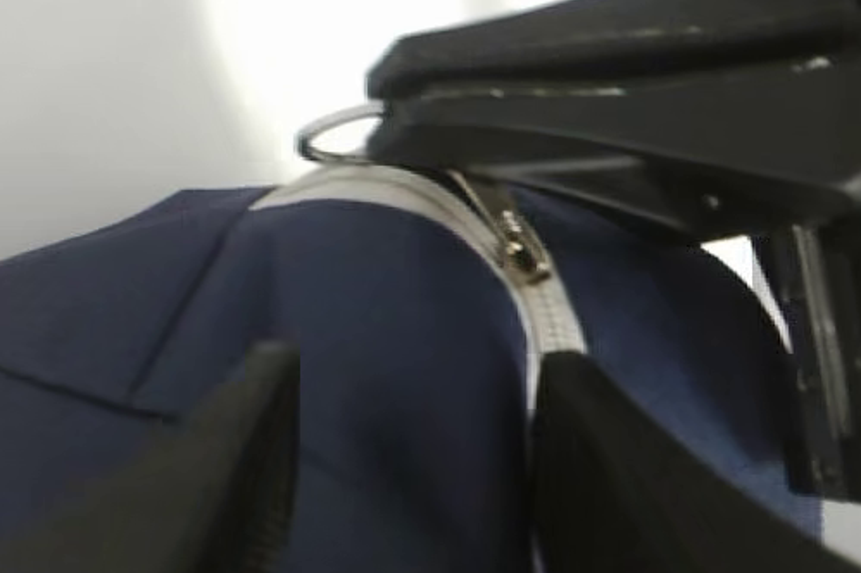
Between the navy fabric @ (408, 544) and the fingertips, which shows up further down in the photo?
the navy fabric @ (408, 544)

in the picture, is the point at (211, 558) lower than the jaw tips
yes

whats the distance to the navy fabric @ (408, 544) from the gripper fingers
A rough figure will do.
approximately 0.02 meters

